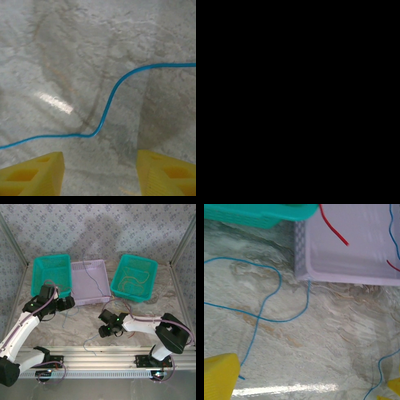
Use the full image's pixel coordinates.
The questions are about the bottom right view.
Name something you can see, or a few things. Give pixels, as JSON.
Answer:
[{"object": "looped blue cable", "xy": [263, 303]}]

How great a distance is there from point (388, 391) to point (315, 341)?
0.671 ft

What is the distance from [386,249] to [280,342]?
29.4cm

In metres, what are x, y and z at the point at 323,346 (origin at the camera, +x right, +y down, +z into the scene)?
(0.038, 0.078, 0.278)

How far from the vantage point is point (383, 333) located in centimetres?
32.3

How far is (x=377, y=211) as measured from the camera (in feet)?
1.088

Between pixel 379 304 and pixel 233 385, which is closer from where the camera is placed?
pixel 233 385

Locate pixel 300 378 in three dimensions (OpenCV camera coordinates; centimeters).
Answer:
(-0.1, 12.6, 26.2)

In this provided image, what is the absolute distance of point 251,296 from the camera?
24.5 centimetres

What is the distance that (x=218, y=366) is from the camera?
81 mm

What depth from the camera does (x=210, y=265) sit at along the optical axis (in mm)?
231

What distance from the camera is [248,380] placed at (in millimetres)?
237

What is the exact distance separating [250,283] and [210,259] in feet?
0.199

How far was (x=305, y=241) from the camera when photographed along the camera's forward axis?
190 mm

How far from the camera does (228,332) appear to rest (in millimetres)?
233

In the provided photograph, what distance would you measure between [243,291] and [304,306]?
0.097m

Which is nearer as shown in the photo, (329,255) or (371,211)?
(329,255)
